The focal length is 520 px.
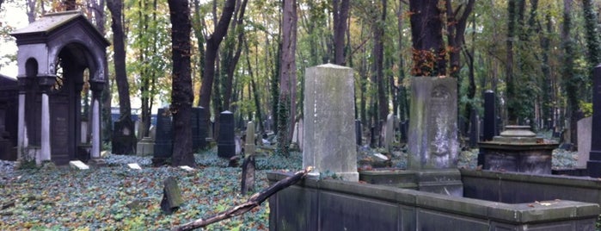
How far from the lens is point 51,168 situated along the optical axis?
49.3 feet

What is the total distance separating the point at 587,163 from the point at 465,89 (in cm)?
2732

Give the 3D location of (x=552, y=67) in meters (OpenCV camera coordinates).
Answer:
(18.76, -3.55, 38.84)

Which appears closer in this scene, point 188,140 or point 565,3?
point 188,140

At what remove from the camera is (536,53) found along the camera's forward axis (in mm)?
31750

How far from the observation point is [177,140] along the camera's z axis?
50.0 feet

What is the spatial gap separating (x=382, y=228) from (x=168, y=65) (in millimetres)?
28393

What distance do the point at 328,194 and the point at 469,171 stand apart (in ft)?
10.1

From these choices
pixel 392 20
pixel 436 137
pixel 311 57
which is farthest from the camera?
pixel 311 57

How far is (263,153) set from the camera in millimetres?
20797

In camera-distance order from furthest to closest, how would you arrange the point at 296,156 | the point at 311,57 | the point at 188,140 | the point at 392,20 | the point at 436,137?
the point at 311,57
the point at 392,20
the point at 296,156
the point at 188,140
the point at 436,137

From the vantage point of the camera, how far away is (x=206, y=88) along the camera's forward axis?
22.0 m

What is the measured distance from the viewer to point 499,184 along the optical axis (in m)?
7.61

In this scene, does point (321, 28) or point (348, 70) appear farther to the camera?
point (321, 28)

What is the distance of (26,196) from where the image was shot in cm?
1041

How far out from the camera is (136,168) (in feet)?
49.8

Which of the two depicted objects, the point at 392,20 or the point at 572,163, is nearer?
the point at 572,163

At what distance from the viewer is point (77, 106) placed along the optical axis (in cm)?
1745

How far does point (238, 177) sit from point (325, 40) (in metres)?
33.1

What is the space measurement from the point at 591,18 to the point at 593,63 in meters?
1.87

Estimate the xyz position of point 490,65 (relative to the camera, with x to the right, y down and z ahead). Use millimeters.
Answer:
(15609, -4132, 42844)

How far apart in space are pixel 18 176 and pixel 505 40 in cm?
1955

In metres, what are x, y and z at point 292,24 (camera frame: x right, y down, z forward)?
(-0.32, -3.76, 21.62)
